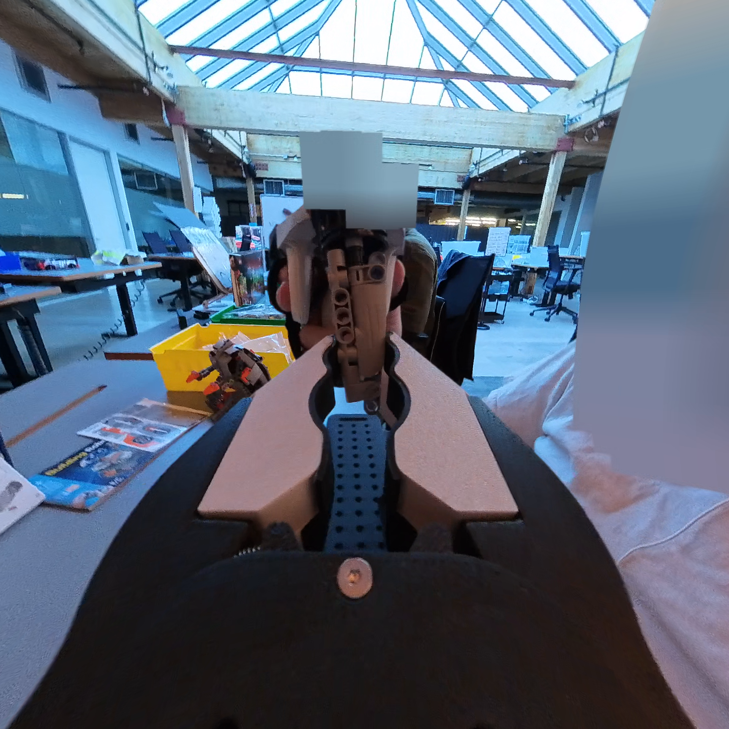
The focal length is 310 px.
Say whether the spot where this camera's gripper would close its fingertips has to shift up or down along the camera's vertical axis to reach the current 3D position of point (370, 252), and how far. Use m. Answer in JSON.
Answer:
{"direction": "up", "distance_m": 0.031}

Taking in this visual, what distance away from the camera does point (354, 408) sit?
647 millimetres

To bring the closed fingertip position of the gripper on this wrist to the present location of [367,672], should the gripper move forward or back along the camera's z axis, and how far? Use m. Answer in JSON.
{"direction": "back", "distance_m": 0.112}

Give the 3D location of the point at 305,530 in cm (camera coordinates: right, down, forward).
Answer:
(-6.8, 19.1, 35.1)

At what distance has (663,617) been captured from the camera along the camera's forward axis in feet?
0.557

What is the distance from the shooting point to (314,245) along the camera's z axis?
0.165 metres

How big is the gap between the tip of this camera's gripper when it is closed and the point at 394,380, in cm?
5.5

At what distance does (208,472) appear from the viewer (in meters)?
0.072

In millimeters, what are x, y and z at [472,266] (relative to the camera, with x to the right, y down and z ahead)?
(472, -429, 1337)

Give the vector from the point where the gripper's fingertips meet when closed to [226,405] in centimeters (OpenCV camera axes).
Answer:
(-26.5, 9.4, 43.5)

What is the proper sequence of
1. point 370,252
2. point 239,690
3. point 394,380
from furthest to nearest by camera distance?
point 370,252 > point 394,380 > point 239,690

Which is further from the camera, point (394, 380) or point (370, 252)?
point (370, 252)

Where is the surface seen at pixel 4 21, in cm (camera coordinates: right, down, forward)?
(-416.9, -397.1, 354.4)

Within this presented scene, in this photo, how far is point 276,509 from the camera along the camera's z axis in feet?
0.214

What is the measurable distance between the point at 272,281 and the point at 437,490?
0.598 ft

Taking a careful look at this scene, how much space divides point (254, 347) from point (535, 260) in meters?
5.263

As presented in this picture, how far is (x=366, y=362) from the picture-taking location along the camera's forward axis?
13.2 centimetres

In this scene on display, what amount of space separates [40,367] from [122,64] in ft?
14.857

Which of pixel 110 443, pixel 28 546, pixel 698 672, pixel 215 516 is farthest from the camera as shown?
pixel 110 443

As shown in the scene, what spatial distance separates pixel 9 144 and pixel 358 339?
6.561m

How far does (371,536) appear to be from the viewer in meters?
0.343

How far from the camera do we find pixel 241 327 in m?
0.810

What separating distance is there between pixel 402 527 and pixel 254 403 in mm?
329

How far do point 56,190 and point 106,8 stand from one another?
2415 millimetres

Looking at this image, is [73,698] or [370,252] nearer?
[73,698]

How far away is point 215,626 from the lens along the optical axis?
45 millimetres

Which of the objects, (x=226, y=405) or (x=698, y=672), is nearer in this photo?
(x=698, y=672)
